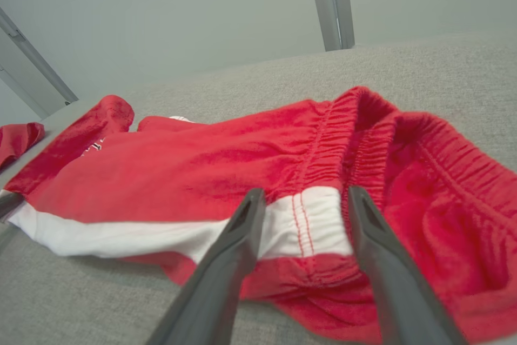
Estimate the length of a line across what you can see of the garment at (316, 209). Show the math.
Physical span: about 10.5 cm
Edge pixels: (285, 313), (354, 87)
Span in the image = sqrt((354 - 285)^2 + (313 - 87)^2) = 236 px
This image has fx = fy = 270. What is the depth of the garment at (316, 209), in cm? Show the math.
Depth = focal length * physical span / span in the image = 270 * 10.5 / 236 = 12.0 cm
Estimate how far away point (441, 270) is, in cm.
9.0
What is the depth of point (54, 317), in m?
0.15
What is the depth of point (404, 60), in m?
0.24
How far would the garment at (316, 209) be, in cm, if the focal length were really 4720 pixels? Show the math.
Depth = focal length * physical span / span in the image = 4720 * 10.5 / 236 = 210.0 cm
